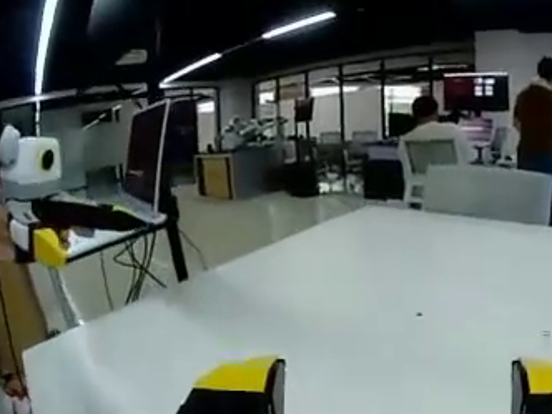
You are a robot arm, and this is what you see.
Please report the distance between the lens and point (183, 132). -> About 6430 mm.
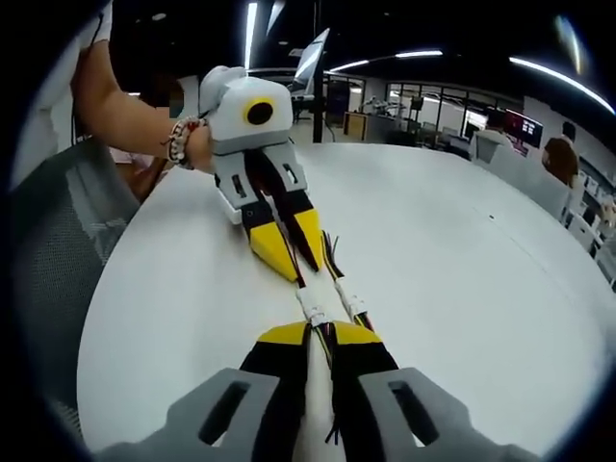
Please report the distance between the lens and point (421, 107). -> About 3531 mm.
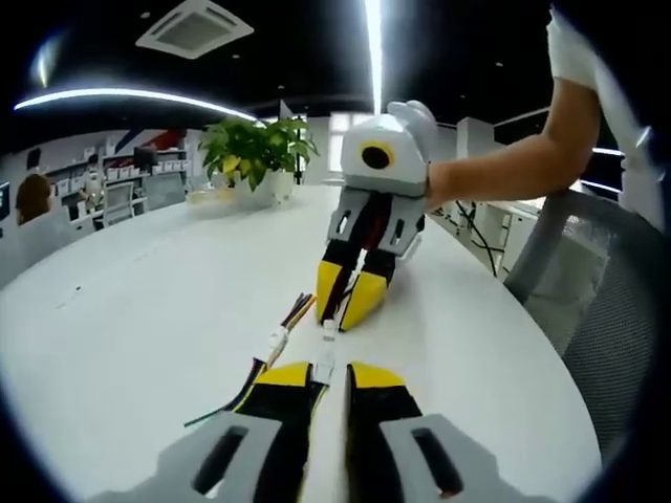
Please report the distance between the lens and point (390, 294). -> About 221 mm.
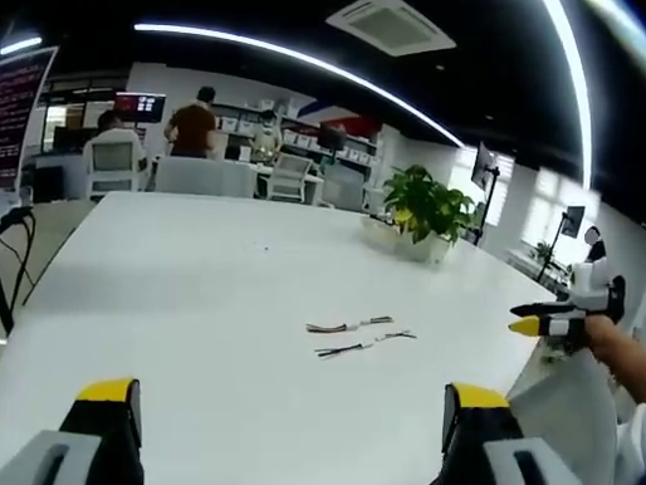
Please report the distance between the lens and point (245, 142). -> About 5080 mm.
